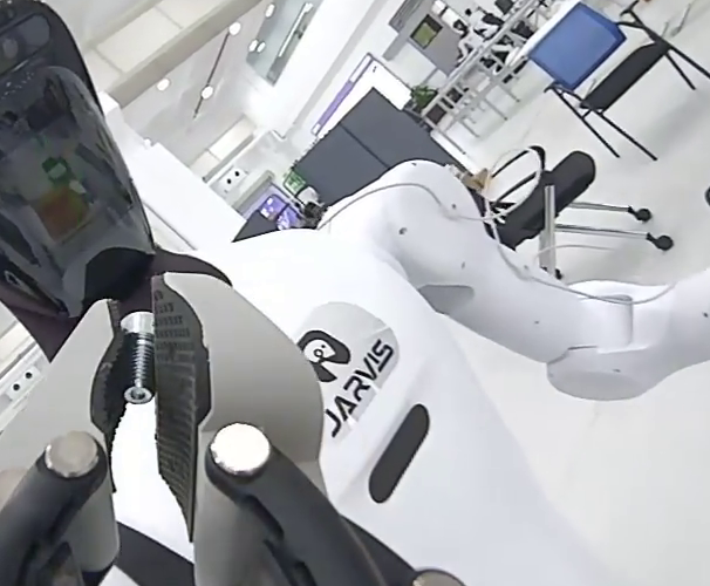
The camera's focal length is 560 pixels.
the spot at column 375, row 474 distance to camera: 1.1 ft
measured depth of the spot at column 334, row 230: 1.7 ft
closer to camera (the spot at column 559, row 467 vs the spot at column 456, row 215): the spot at column 456, row 215
